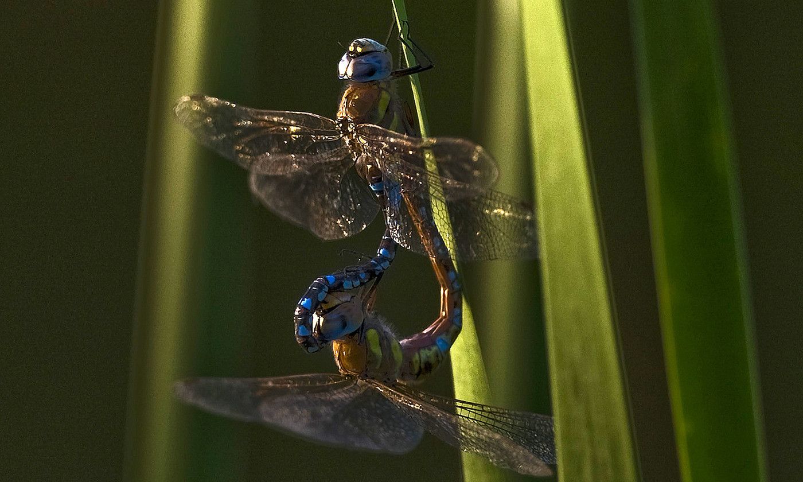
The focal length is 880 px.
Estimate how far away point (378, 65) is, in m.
0.19
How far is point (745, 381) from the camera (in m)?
0.16
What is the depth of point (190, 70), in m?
0.21
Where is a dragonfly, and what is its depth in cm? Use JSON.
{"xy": [377, 395], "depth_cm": 19.3}
